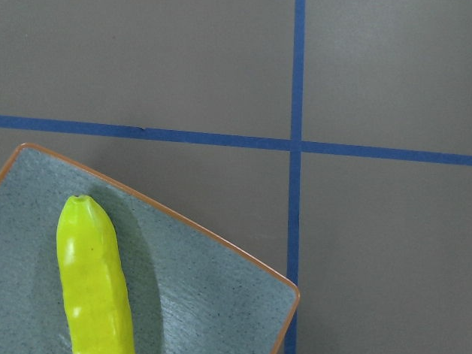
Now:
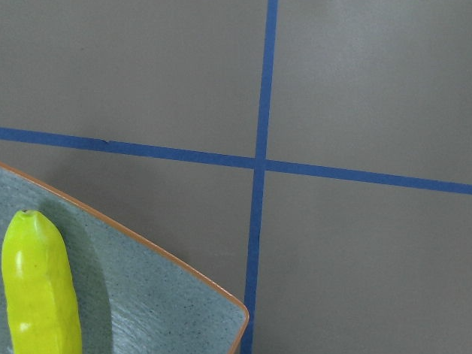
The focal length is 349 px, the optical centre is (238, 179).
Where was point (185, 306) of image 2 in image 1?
[233, 287]
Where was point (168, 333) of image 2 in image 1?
[218, 315]
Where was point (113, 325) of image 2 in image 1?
[162, 309]
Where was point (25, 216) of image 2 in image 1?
[77, 200]
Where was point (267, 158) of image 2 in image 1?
[302, 139]
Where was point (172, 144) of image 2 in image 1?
[207, 129]
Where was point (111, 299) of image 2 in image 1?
[159, 283]
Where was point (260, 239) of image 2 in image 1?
[299, 221]
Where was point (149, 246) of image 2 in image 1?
[196, 229]
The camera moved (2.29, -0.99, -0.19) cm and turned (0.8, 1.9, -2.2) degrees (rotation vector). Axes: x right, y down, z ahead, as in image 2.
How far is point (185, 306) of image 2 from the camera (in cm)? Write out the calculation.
Same point in image 1: (233, 287)
Lens distortion: small
Corrected for the turn = (233, 287) rotated by (-0.8, -1.9, 2.2) degrees = (217, 292)
Parallax in x = 217 − 185 = 32 px
Pixels from centre = 217 − 238 = -21 px
Depth = (focal length × move right − pixels from centre × move ahead) / parallax = (349 × 2.29 − (-21) × (-0.19)) / 32 = (799.21 − 3.99) / 32 = 795.22 / 32 = 24.9 cm
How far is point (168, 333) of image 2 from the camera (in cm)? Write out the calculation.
Same point in image 1: (218, 315)
Lens distortion: small
Corrected for the turn = (218, 315) rotated by (-0.8, -1.9, 2.2) degrees = (201, 320)
Parallax in x = 201 − 168 = 33 px
Pixels from centre = 201 − 238 = -37 px
Depth = (focal length × move right − pixels from centre × move ahead) / parallax = (349 × 2.29 − (-37) × (-0.19)) / 33 = (799.21 − 7.03) / 33 = 792.18 / 33 = 24.0 cm
